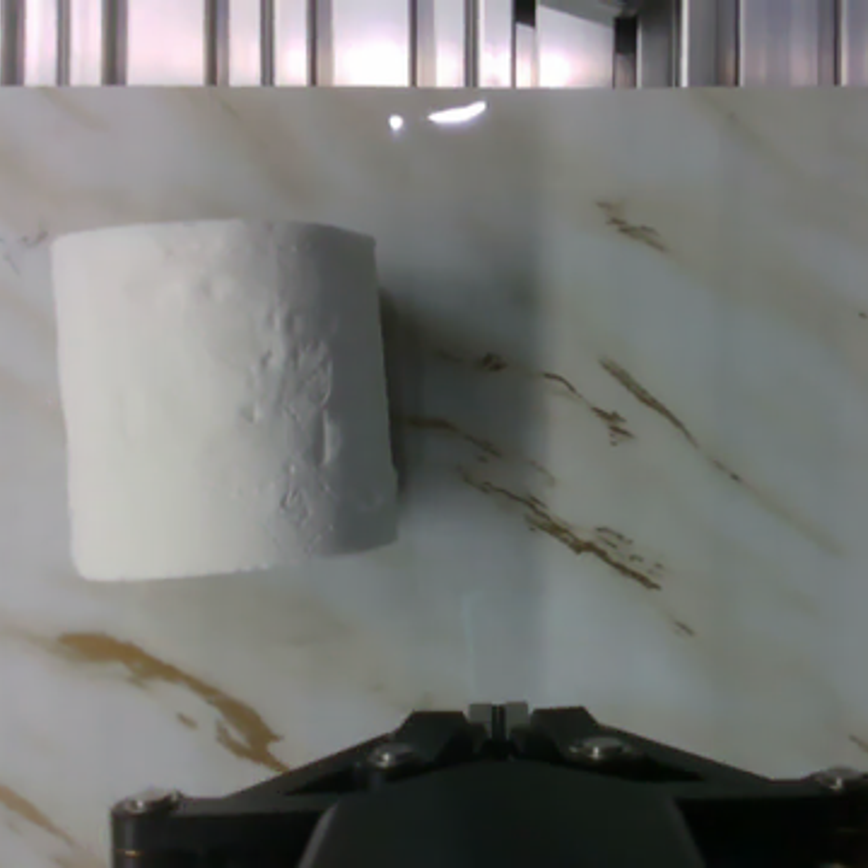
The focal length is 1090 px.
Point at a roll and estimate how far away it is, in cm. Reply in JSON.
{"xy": [218, 324], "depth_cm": 32.5}
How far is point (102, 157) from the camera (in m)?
0.42
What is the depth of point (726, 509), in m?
0.42
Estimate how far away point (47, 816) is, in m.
0.42
